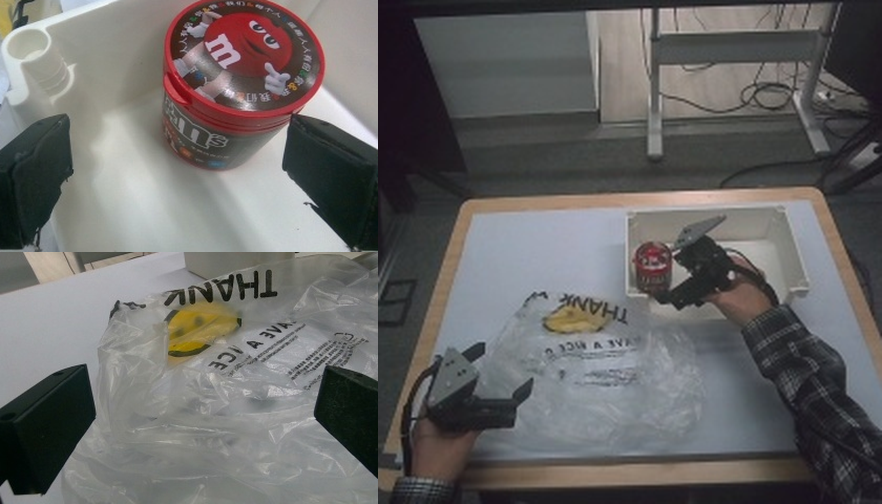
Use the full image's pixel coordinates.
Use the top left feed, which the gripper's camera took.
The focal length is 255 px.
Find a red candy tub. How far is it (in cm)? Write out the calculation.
Location: (242, 82)
Endpoints: (163, 80), (319, 85)
Size in pixels = √((319 − 163)² + (85 − 80)²) = 156 px
Physical size ≈ 5.9 cm
Depth = focal length × physical size / size in pixels = 255 × 5.9 / 156 = 9.6 cm
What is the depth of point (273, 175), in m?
0.152
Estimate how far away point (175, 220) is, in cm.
14.0
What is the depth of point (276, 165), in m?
0.155
